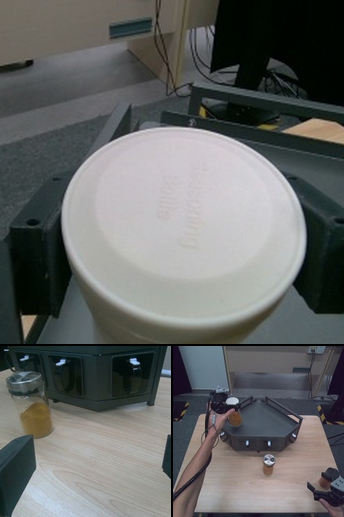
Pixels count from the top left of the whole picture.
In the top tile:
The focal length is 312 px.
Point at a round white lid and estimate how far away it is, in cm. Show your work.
Position in the image: (185, 227)
Edges: (62, 235), (305, 235)
Size in the image = 305 - 62 = 243 px
Actual size: about 5.4 cm
Depth = focal length * actual size / size in the image = 312 * 5.4 / 243 = 6.9 cm
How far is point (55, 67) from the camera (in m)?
2.00
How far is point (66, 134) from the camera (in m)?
1.56
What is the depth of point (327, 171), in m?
0.32
